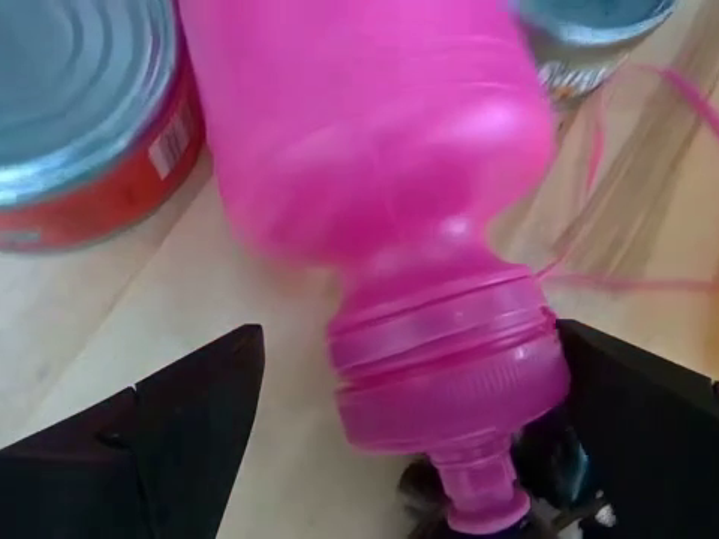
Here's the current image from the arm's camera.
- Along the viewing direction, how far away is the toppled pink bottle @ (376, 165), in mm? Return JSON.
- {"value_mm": 88}
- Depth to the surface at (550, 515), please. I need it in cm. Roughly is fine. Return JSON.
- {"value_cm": 11}
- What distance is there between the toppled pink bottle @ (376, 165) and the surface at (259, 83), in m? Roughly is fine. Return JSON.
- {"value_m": 0.03}
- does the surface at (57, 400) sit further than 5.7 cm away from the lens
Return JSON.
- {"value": true}
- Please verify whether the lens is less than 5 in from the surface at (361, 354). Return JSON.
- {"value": true}
